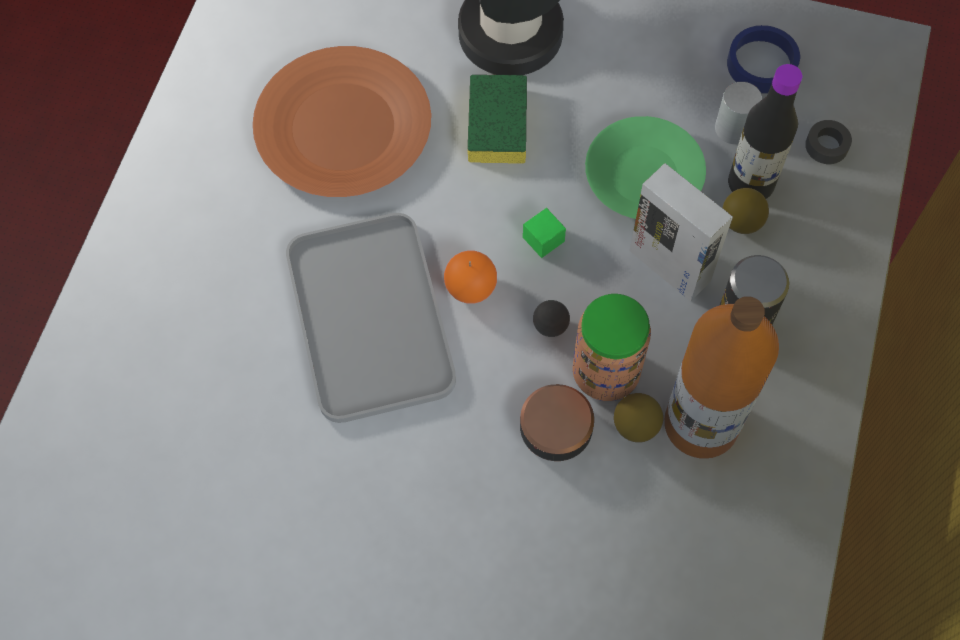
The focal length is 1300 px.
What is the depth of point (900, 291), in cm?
218.1
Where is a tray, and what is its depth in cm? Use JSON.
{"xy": [369, 318], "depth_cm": 158.1}
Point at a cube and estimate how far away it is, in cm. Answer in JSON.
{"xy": [544, 232], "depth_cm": 158.9}
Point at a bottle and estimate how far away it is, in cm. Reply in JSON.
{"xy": [767, 135], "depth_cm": 151.4}
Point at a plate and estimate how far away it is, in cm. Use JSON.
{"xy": [638, 158], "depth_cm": 166.9}
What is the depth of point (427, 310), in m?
1.585
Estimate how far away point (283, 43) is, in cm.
175.5
